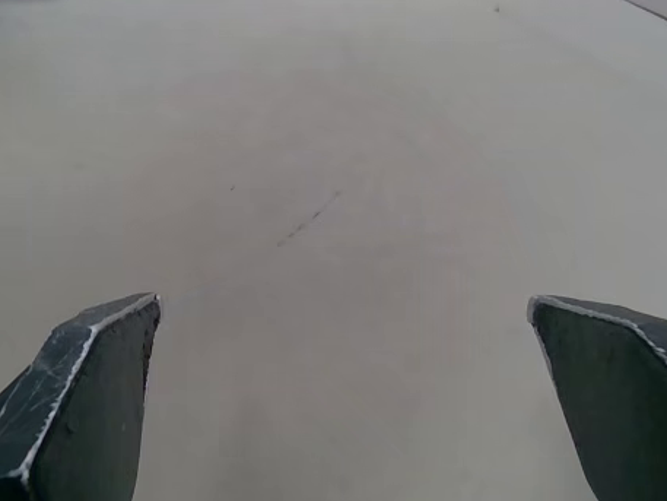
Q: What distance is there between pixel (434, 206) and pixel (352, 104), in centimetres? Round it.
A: 6 centimetres
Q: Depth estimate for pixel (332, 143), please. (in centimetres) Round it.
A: 20 centimetres
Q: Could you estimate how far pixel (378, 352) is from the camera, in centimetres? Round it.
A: 15 centimetres
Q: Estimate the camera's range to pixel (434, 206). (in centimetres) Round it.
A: 19 centimetres
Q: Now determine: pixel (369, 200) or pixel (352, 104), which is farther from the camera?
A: Pixel (352, 104)
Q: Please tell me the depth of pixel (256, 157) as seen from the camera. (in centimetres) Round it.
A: 20 centimetres
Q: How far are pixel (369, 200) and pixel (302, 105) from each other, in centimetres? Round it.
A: 5 centimetres
